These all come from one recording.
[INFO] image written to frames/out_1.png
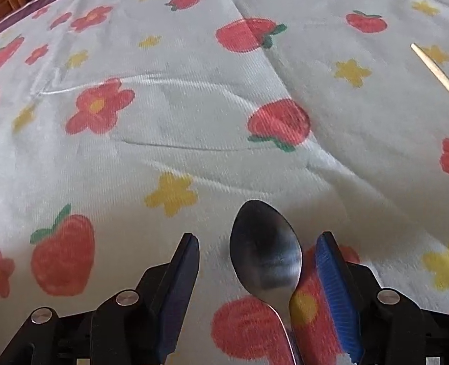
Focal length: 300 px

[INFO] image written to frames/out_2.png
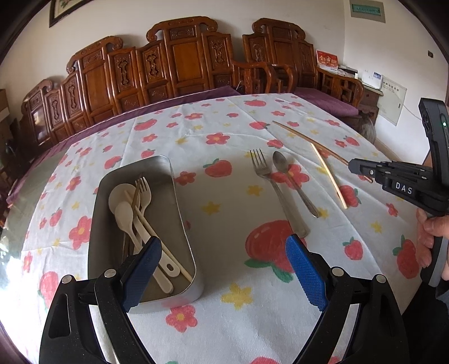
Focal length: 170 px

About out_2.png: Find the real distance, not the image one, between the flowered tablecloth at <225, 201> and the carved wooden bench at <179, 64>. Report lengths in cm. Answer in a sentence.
The distance of the flowered tablecloth at <225, 201> from the carved wooden bench at <179, 64> is about 118.8 cm.
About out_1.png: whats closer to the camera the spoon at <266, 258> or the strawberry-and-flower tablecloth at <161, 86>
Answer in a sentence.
The nearer to the camera, of the spoon at <266, 258> and the strawberry-and-flower tablecloth at <161, 86>, is the spoon.
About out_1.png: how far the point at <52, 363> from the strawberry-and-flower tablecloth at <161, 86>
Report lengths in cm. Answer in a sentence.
A straight line from the point at <52, 363> to the strawberry-and-flower tablecloth at <161, 86> would be 17.8 cm long.
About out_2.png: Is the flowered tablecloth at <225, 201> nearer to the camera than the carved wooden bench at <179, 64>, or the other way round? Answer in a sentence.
Checking the carved wooden bench at <179, 64> against the flowered tablecloth at <225, 201>, the one with less depth is the flowered tablecloth.
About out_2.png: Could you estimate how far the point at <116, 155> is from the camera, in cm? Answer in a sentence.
In camera coordinates, the point at <116, 155> has a depth of 37.3 cm.
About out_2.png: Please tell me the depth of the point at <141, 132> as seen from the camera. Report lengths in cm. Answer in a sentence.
Along the camera's viewing axis, the point at <141, 132> is 44.8 cm out.
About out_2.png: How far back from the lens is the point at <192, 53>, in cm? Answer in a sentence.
The distance from the camera to the point at <192, 53> is 92.8 cm.
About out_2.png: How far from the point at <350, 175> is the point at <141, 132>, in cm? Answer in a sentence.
The segment joining the point at <141, 132> and the point at <350, 175> has a length of 54.7 cm.
